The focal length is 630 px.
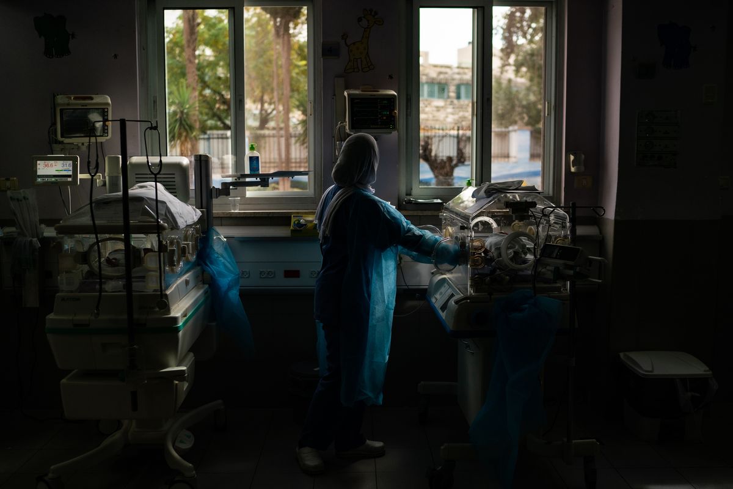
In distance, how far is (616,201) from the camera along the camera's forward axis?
320 cm

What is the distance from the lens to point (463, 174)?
3660 millimetres

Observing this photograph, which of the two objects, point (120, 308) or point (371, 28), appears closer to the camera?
point (120, 308)

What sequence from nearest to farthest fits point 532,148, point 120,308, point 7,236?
1. point 120,308
2. point 7,236
3. point 532,148

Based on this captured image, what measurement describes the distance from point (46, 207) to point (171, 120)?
823 mm

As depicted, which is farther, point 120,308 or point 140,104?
point 140,104

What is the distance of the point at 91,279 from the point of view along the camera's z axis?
7.82 feet

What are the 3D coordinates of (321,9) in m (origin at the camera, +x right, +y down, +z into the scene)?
(-0.24, -1.26, 3.38)

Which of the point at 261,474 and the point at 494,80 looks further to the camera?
the point at 494,80

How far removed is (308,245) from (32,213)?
54.4 inches

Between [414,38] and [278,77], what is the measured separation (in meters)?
0.80

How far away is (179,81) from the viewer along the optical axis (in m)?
3.58

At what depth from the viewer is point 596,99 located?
3.41 metres

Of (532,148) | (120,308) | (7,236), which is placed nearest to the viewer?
(120,308)

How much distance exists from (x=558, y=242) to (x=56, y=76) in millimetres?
2684

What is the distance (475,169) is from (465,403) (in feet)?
4.54

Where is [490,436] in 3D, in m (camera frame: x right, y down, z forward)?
(0.48, 0.75, 2.44)

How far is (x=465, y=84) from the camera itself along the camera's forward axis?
3607mm

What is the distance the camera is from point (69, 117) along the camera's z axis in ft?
10.5

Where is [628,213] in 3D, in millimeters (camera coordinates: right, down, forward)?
(1335, -157, 3203)

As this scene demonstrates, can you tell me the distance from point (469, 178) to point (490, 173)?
13 cm

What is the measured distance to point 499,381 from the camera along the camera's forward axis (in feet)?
8.00

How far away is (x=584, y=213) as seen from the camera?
3467mm
